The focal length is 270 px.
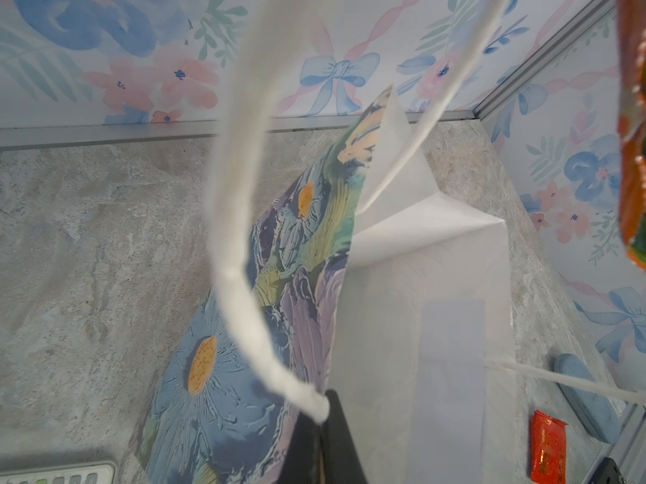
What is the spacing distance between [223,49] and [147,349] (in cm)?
34.0

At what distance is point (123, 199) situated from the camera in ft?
1.072

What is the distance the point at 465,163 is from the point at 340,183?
0.627 metres

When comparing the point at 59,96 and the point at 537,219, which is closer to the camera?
the point at 59,96

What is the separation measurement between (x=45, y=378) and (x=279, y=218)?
0.285 metres

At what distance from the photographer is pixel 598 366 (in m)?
0.595

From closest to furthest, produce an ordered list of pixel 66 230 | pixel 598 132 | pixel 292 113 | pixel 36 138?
pixel 66 230, pixel 36 138, pixel 292 113, pixel 598 132

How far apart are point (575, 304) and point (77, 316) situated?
98.0 cm

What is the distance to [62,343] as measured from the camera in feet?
0.870

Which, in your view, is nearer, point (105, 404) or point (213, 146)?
point (105, 404)

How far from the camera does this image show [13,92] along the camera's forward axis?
0.952 feet

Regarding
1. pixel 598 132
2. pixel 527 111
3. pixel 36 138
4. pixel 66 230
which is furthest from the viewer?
pixel 527 111

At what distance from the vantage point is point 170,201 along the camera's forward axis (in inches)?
13.67

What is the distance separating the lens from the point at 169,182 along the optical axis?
354 mm

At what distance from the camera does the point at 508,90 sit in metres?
0.683

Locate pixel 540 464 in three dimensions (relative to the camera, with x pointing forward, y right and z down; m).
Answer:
(0.434, 0.357, 0.340)

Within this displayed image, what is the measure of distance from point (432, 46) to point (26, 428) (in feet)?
2.295

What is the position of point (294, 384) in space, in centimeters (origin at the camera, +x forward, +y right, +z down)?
(9.0, -1.0, 4.5)

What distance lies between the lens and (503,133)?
735mm

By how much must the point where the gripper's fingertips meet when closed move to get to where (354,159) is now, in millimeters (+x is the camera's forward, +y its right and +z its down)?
(22, 13, -85)

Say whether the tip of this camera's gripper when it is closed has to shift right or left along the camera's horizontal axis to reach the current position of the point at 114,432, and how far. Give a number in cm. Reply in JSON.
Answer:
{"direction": "left", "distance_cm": 20.1}

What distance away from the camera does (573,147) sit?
61.9 cm

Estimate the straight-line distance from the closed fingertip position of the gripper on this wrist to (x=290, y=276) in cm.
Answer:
5.1

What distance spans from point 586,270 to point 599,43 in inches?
17.88

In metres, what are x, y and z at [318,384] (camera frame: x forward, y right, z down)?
(0.083, -0.001, 0.041)

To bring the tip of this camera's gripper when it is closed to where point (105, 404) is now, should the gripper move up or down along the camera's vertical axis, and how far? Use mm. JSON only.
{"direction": "down", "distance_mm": 96}

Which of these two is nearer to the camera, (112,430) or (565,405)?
(112,430)
